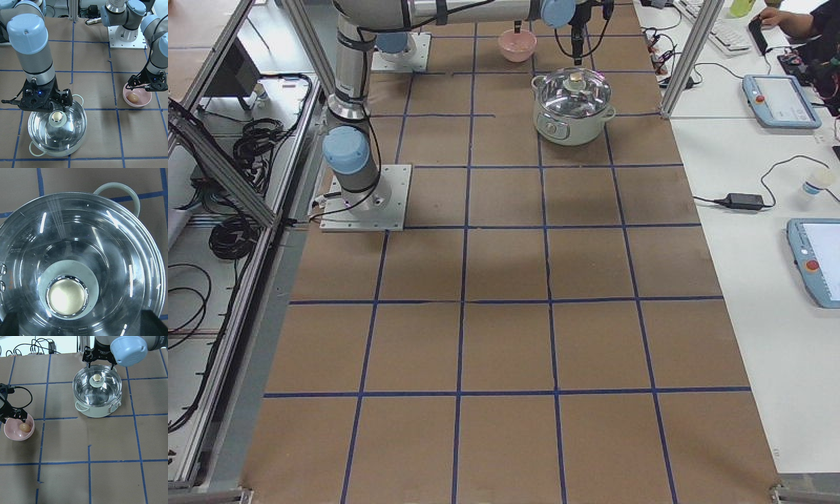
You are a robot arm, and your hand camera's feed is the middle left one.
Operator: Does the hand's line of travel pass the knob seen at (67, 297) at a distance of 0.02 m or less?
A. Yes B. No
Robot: A.
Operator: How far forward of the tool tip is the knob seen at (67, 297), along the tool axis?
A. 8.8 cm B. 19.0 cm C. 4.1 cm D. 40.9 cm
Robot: C.
